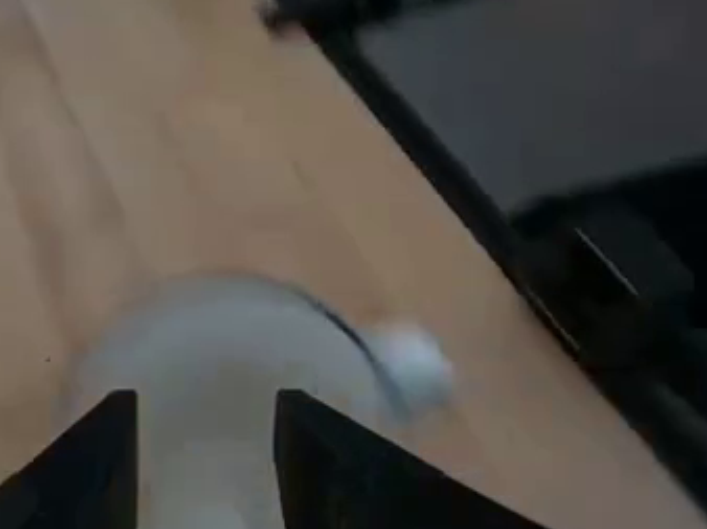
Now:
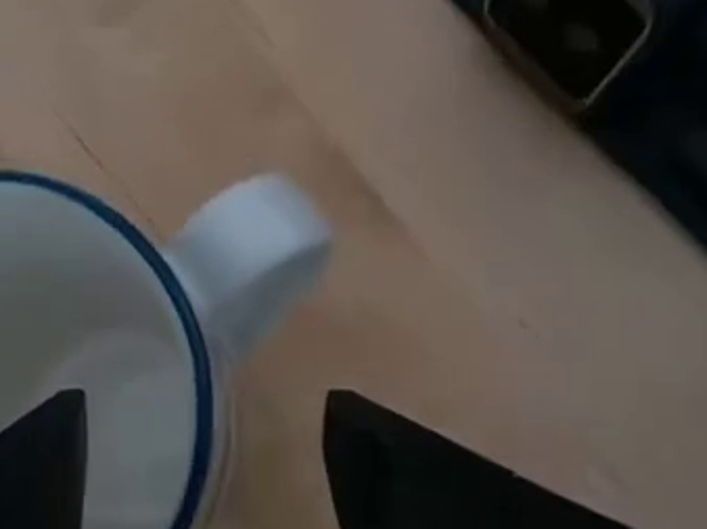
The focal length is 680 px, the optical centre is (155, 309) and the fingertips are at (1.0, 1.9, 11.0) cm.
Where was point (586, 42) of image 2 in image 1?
[591, 310]
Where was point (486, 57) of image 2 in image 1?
[522, 310]
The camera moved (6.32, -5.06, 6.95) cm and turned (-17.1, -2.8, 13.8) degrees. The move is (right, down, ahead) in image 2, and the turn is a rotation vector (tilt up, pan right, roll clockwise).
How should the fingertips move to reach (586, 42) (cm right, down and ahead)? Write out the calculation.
Same point in image 1: (591, 310)
Lens distortion: small
Corrected for the turn = (591, 310) rotated by (17.1, 2.8, -13.8) degrees = (633, -24)
Disparity in y = -24 - 42 = -66 px
Pixels from centre = -24 - 309 = -333 px
Depth = (focal length * move down - pixels from centre * move ahead) / disparity = (680 * (-5.06) - (-333) * 6.95) / (-66) = (-3440.8 - (-2314.35)) / (-66) = -1126.45 / (-66) = 17.1 cm
Right of the camera ~ 11.0 cm
Down from the camera ~ -6.8 cm
From the fingertips = (right, down, depth) - fingertips = (11.0, -6.8, 17.1) - (1.0, 1.9, 11.0) = (10.0, -8.7, 6.1) cm
Between the fingers? no
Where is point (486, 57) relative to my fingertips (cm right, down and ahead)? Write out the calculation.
Same point in image 1: (522, 310)
Lens distortion: small
Corrected for the turn = (522, 310) rotated by (17.1, 2.8, -13.8) degrees = (555, -4)
Disparity in x = 555 - 486 = 69 px
Pixels from centre = 555 - 155 = 400 px
Depth = (focal length * move right - pixels from centre * move ahead) / disparity = (680 * 6.32 - 400 * 6.95) / 69 = (4297.6 - 2780) / 69 = 1517.6 / 69 = 22.0 cm
Right of the camera ~ 10.8 cm
Down from the camera ~ -8.3 cm
From the fingertips = (right, down, depth) - fingertips = (10.8, -8.3, 22.0) - (1.0, 1.9, 11.0) = (9.8, -10.2, 11.0) cm
Between the fingers? no
